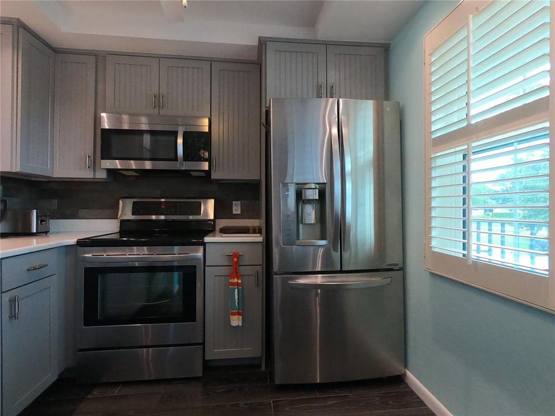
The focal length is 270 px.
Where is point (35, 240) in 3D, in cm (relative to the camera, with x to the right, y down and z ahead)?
(-154, 20, 174)

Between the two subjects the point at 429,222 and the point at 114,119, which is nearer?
the point at 429,222

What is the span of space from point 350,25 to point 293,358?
216cm

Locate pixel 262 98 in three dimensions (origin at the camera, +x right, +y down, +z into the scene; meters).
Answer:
(-0.11, -0.79, 1.96)

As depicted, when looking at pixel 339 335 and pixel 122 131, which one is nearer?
pixel 339 335

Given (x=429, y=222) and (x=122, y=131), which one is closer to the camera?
(x=429, y=222)

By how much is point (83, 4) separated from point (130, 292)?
1.95m

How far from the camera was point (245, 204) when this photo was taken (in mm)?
2471

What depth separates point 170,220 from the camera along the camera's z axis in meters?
2.30

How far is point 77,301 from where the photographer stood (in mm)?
1774

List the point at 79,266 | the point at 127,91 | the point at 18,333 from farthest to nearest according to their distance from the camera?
the point at 127,91, the point at 79,266, the point at 18,333

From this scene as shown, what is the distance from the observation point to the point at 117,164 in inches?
79.8

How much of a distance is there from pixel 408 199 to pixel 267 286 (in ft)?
3.64

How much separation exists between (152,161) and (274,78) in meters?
1.08

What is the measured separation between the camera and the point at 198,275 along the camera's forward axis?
6.06 feet

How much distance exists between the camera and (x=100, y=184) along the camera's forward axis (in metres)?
2.36

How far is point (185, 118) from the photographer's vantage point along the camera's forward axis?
2.09m

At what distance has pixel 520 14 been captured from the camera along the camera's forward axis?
3.35 feet

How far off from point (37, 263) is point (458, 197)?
2.28 m

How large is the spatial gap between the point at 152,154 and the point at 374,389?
7.34 feet

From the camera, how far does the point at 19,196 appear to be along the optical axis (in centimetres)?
214

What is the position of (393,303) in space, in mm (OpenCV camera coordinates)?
(752, 614, 1766)

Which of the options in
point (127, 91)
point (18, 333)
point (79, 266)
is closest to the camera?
point (18, 333)
